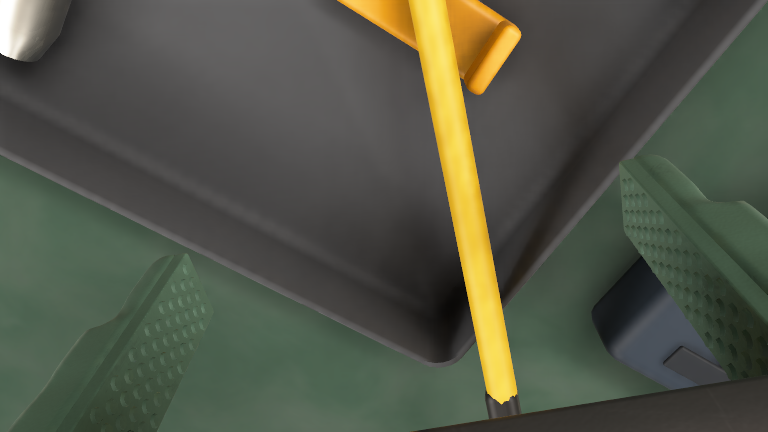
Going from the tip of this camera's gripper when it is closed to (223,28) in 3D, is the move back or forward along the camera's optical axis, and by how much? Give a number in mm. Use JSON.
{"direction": "forward", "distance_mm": 37}

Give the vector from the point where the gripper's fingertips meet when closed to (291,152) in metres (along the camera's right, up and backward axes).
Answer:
(-0.037, 0.029, -0.055)

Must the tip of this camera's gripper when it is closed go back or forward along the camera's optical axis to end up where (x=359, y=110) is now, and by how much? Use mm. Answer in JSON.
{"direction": "forward", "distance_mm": 48}

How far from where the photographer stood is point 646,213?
127 millimetres

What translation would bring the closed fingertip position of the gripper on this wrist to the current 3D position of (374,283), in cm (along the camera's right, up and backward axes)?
(-0.8, -2.0, -7.7)

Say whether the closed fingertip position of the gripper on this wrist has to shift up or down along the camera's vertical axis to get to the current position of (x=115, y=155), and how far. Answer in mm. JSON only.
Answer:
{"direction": "up", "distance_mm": 28}

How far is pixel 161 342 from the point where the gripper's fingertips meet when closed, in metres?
0.062

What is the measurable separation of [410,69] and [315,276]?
81 millimetres

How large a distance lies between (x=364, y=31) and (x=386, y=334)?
104 mm

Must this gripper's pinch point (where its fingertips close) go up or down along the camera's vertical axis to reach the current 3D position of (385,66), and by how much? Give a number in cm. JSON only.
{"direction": "up", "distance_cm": 5.6}

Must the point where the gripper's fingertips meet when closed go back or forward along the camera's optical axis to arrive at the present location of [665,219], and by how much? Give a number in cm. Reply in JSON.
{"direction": "back", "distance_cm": 3.6}

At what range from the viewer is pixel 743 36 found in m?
0.190

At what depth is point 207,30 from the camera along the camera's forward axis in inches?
7.47

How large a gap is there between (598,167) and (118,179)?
6.16 inches

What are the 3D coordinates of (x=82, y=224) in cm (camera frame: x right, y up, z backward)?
(-11.6, -0.3, -22.6)

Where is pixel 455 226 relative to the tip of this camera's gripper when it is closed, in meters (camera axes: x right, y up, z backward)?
(0.018, 0.003, -0.030)

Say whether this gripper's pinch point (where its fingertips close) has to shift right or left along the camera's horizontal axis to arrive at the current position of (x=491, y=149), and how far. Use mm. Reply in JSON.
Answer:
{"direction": "right", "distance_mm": 33}

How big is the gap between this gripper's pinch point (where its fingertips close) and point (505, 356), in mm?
67

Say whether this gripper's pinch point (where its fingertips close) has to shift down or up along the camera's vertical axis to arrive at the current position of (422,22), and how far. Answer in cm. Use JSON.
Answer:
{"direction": "up", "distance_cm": 6.1}

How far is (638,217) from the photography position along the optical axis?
0.132 metres
